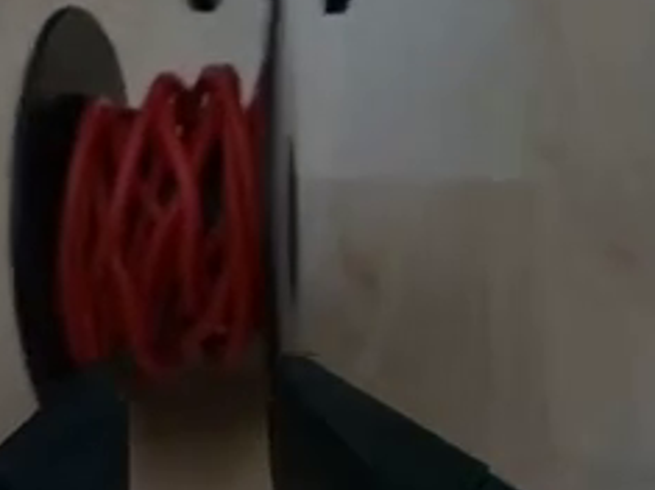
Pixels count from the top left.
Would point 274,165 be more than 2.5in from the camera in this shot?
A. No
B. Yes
B
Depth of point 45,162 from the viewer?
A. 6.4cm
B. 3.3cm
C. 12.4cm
C
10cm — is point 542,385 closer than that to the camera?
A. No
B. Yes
A
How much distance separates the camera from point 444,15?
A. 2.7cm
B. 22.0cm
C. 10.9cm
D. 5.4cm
B
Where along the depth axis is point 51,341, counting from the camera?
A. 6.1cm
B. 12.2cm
B
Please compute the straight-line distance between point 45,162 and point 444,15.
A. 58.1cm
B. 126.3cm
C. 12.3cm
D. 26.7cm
C
